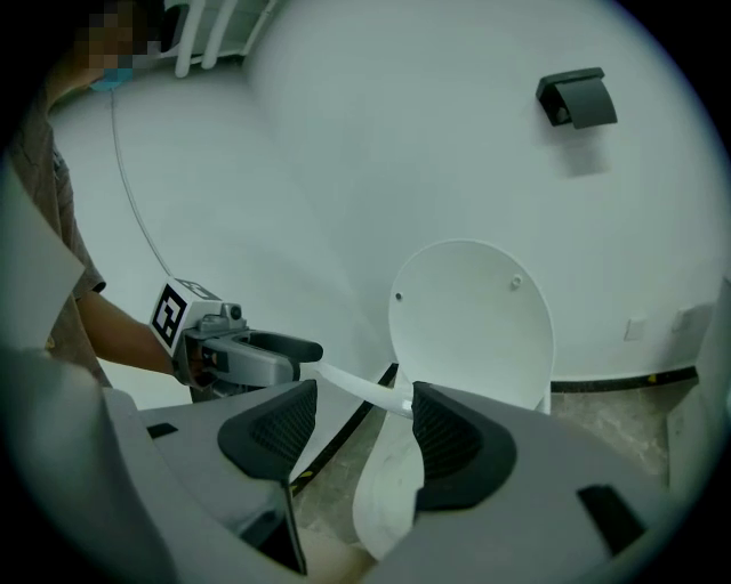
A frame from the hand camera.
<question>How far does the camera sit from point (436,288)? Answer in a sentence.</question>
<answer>Point (436,288) has a depth from the camera of 349 mm.</answer>
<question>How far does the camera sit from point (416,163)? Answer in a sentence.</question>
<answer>Point (416,163) has a depth from the camera of 477 mm.</answer>
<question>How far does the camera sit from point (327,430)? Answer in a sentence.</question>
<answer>Point (327,430) has a depth from the camera of 750 mm.</answer>
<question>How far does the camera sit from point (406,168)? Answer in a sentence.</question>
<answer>Point (406,168) has a depth from the camera of 506 mm.</answer>
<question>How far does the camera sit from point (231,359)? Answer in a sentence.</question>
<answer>Point (231,359) has a depth from the camera of 125 mm.</answer>
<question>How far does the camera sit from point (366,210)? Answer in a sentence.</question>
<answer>Point (366,210) has a depth from the camera of 692 mm.</answer>
